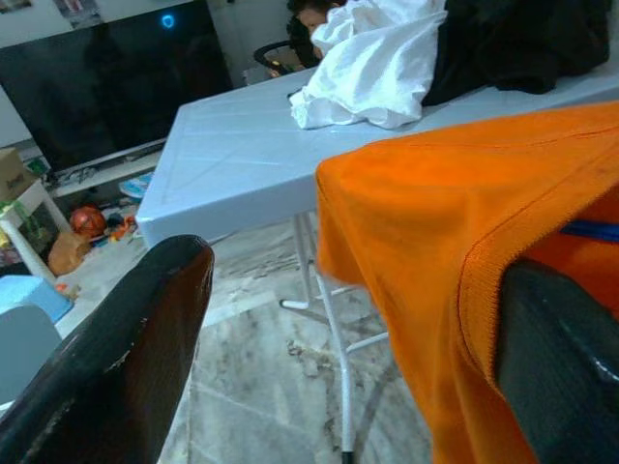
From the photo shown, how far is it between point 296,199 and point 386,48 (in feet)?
0.894

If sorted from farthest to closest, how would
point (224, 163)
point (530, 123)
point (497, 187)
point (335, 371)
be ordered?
1. point (335, 371)
2. point (224, 163)
3. point (530, 123)
4. point (497, 187)

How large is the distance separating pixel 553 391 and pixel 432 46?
56.5cm

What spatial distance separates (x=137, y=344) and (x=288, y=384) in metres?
1.109

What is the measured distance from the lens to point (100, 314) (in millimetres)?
65

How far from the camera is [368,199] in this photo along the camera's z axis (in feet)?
0.572

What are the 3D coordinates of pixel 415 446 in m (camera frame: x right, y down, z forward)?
(0.238, 0.488, 0.874)

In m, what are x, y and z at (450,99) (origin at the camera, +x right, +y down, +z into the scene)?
(0.197, -0.183, 0.547)

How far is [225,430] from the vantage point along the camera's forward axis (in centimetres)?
101.0

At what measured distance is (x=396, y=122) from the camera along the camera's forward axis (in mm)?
484

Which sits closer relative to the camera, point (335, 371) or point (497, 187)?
point (497, 187)

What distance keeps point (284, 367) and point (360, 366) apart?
22.2 centimetres

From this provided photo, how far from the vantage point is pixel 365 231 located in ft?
0.609

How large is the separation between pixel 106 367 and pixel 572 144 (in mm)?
118

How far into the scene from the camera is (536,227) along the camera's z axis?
0.081 m

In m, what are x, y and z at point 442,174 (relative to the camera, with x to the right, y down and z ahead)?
(0.046, -0.019, 0.134)

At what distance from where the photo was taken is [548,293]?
0.071 meters

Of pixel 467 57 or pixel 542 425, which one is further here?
pixel 467 57

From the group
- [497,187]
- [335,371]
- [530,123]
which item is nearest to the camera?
[497,187]

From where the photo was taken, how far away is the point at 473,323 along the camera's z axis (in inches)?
3.31

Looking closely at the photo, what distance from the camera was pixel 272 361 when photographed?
1.172 m
